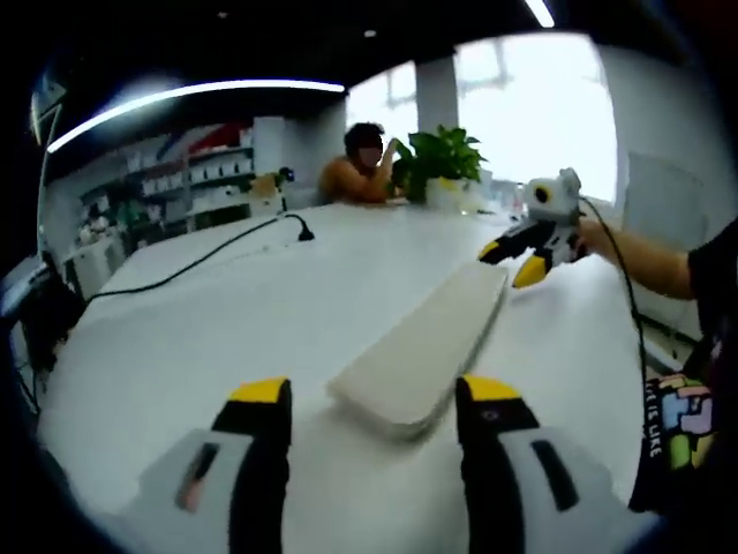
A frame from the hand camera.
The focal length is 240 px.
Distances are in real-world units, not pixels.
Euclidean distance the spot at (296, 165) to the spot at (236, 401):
5258 millimetres
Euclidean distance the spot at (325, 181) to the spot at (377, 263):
1087 millimetres
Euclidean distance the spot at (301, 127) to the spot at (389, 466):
5604 millimetres
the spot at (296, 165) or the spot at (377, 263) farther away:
the spot at (296, 165)
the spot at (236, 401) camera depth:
76 millimetres
